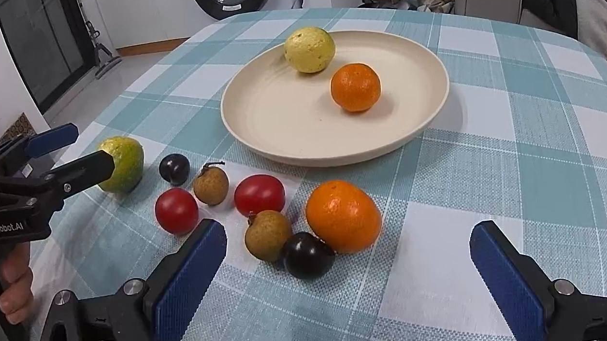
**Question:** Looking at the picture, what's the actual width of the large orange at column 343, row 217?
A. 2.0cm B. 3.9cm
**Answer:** B.

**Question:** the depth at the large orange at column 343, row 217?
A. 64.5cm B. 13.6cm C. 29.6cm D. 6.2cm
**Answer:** B.

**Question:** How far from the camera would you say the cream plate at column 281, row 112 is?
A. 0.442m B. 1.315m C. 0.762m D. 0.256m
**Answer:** D.

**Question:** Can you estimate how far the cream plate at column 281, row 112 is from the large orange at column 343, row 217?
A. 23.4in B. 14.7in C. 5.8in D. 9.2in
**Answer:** C.

